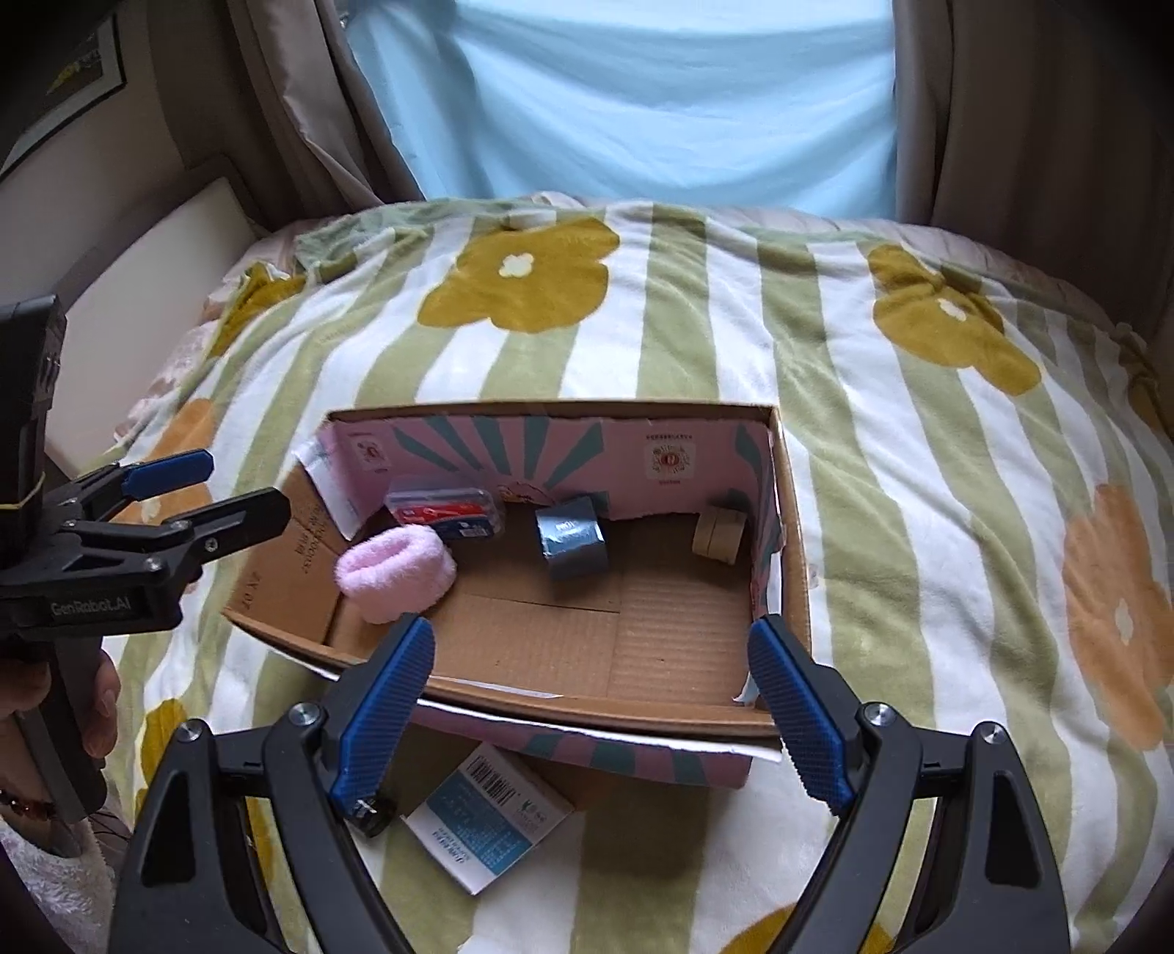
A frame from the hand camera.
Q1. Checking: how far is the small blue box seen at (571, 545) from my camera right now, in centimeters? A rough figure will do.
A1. It's roughly 28 cm from the lens.

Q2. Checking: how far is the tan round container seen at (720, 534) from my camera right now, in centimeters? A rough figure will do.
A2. It's roughly 27 cm from the lens.

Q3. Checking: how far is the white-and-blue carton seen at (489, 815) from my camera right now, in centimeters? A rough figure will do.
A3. It's roughly 21 cm from the lens.

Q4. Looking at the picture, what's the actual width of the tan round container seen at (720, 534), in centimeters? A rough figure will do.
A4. Around 3 cm, I'd say.

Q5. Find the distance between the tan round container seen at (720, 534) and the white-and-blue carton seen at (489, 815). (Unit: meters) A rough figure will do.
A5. Just about 0.22 m.

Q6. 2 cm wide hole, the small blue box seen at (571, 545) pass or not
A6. Nope

